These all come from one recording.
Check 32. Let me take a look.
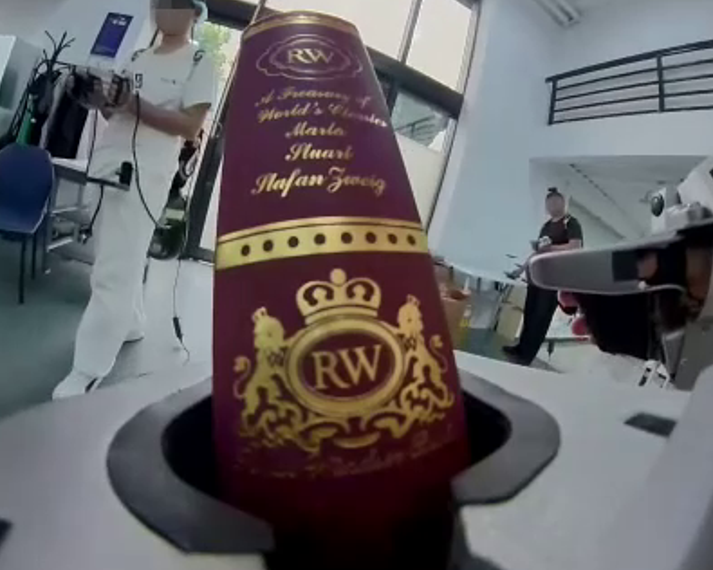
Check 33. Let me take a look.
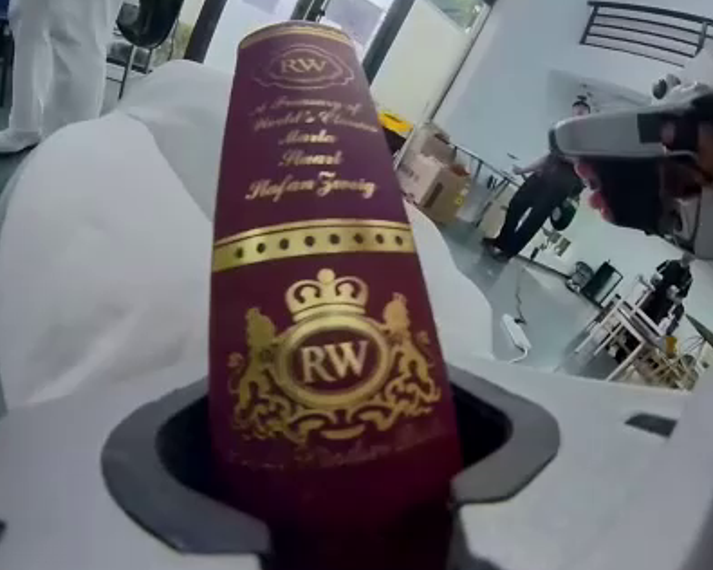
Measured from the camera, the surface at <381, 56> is 213 cm away.
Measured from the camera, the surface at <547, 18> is 200 cm away.
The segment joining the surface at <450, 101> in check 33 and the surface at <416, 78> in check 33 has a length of 49 cm.
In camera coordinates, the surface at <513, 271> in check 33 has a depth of 267 cm.
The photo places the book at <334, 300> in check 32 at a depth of 5 cm.
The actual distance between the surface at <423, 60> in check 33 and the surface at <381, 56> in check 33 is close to 54 cm.
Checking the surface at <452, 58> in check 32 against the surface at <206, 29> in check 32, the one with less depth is the surface at <206, 29> in check 32.
